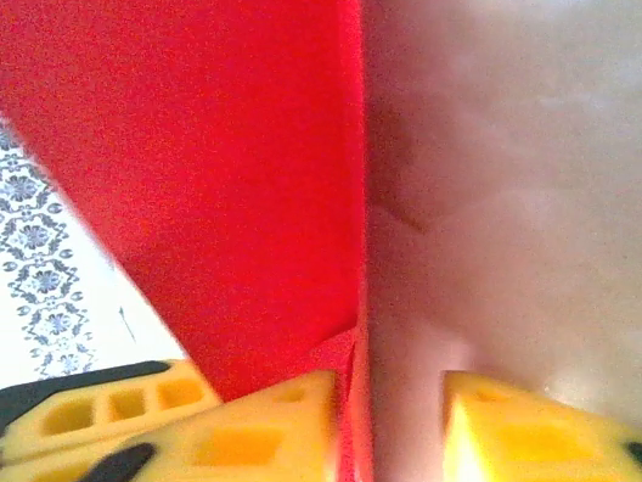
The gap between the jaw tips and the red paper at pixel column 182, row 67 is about 7.5 cm.
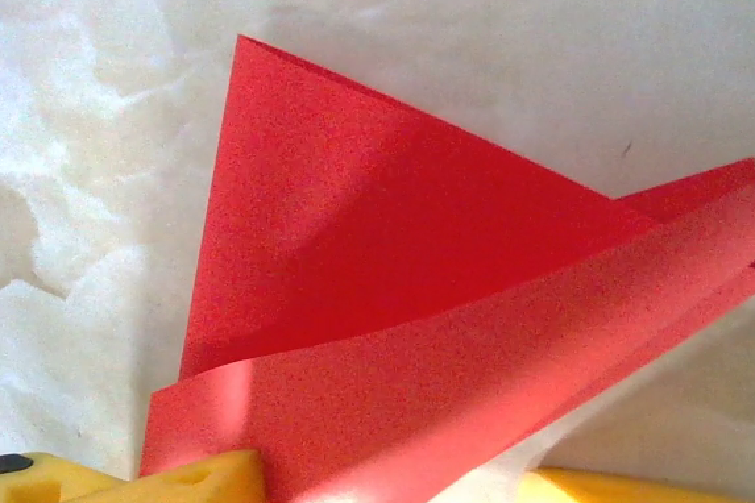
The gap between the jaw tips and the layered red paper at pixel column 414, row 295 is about 3.5 cm.
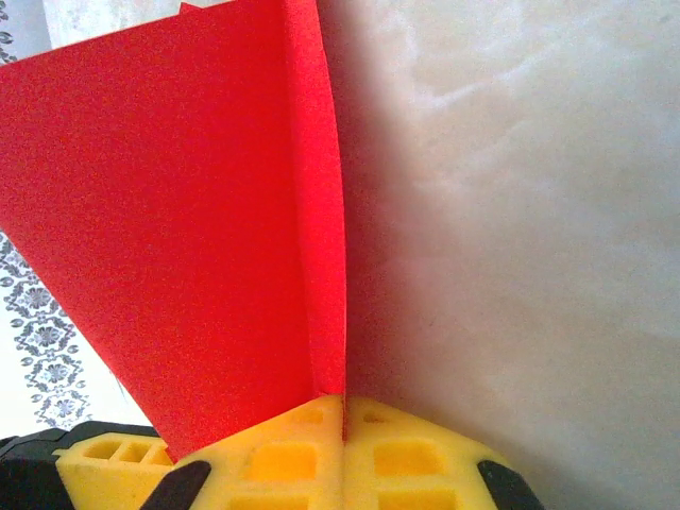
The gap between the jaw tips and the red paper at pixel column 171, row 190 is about 6.6 cm.
